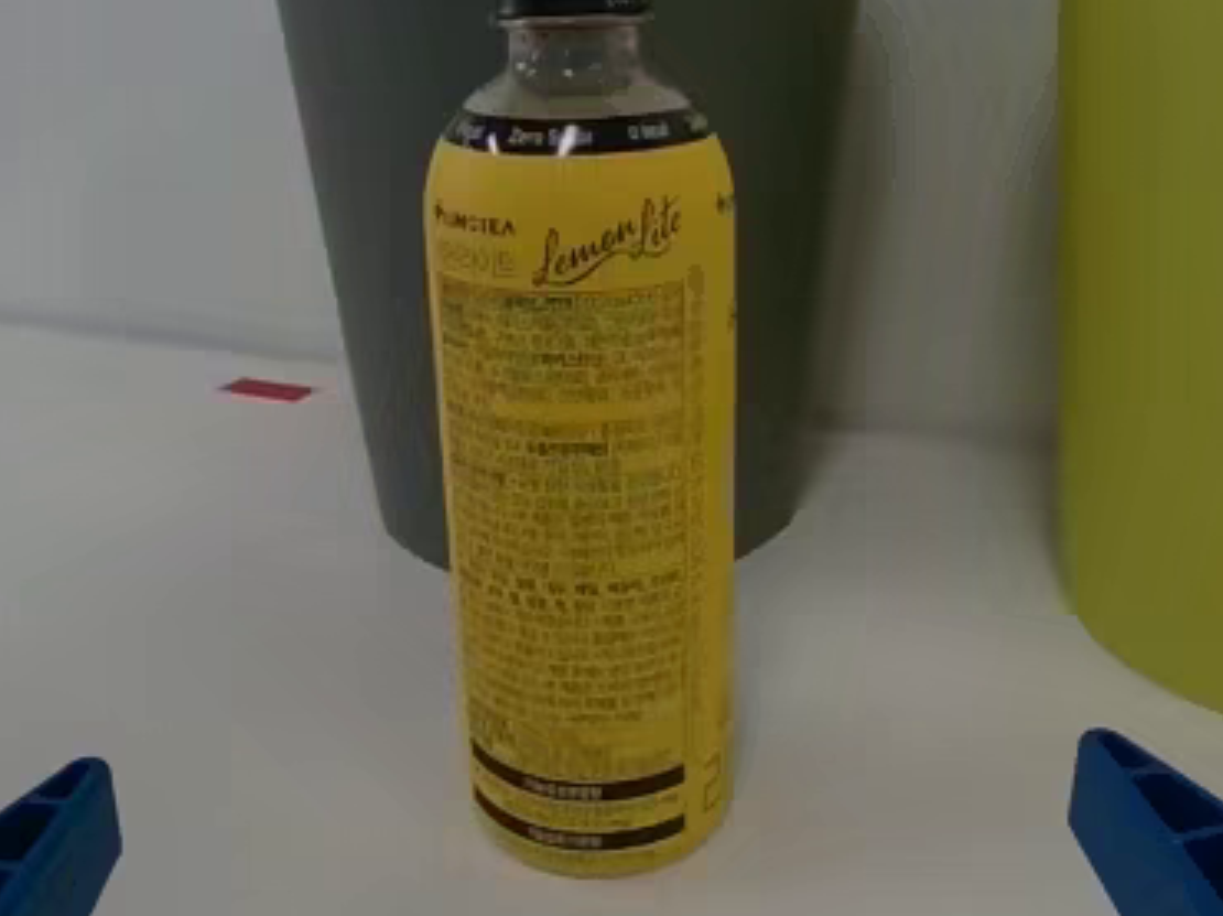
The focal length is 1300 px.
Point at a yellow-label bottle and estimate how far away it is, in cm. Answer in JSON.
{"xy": [583, 246], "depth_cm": 23.7}
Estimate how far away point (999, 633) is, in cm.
39.1
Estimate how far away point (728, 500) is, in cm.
27.9
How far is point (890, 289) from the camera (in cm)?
52.6
